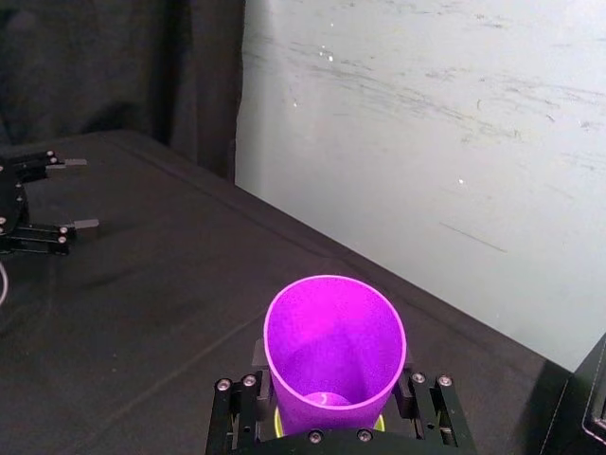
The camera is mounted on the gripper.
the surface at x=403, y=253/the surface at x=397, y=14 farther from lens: surface at x=403, y=253
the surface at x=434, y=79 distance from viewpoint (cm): 60
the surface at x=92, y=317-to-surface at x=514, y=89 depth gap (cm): 17
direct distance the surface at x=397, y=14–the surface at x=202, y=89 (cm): 43
